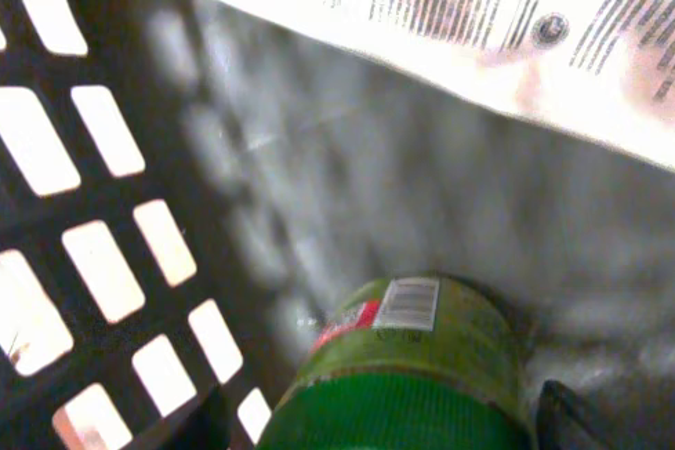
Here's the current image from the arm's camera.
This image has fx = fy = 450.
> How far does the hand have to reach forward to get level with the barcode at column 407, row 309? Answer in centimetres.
About 2.5cm.
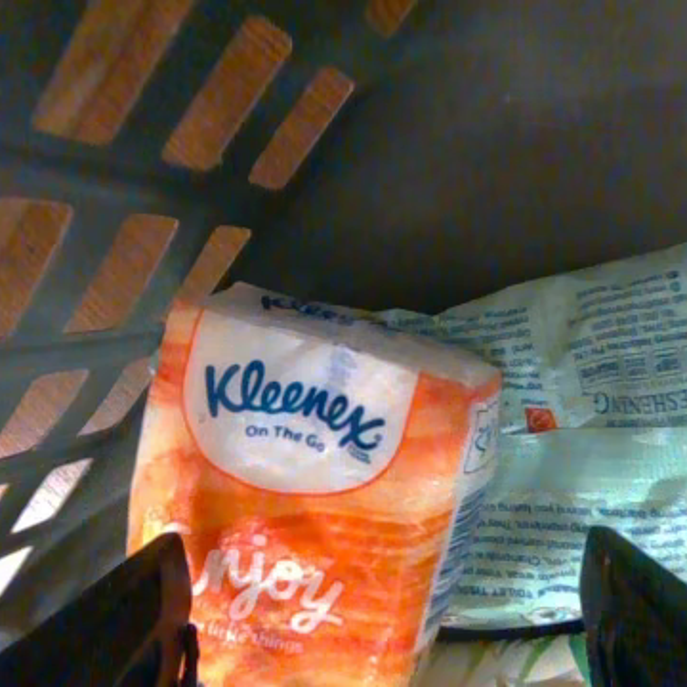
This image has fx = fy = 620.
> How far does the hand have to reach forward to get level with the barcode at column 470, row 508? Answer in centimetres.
About 1.0cm.
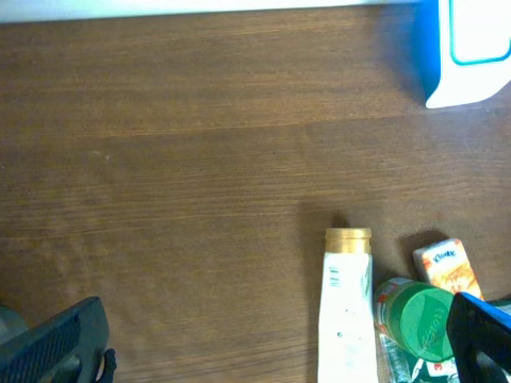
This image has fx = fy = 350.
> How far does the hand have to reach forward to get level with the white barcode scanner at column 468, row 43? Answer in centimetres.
About 32.4cm.
